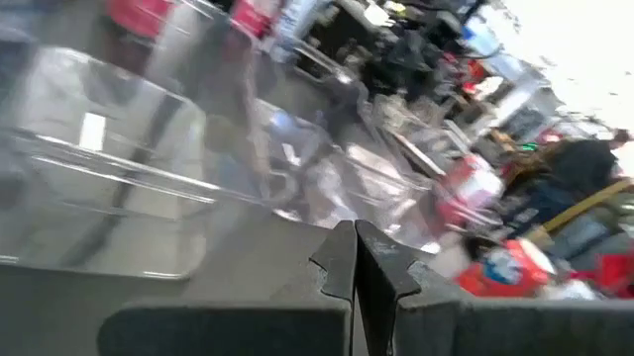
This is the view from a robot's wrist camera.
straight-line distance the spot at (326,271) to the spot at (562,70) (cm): 400.7
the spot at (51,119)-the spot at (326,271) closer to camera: spot at (326,271)
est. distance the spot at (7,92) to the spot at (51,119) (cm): 3.1
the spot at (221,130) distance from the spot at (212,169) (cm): 7.0
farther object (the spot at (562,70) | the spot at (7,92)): spot at (562,70)
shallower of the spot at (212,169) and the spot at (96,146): spot at (96,146)
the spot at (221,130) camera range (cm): 36.9
